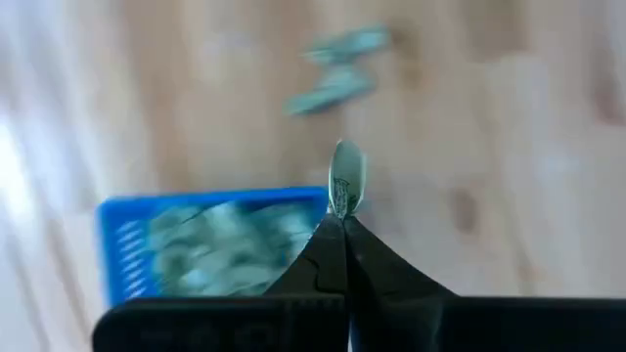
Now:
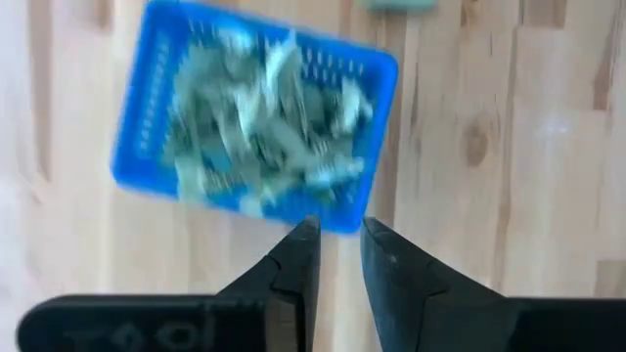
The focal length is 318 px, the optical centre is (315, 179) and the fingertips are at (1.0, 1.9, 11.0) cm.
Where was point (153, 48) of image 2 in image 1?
[116, 230]
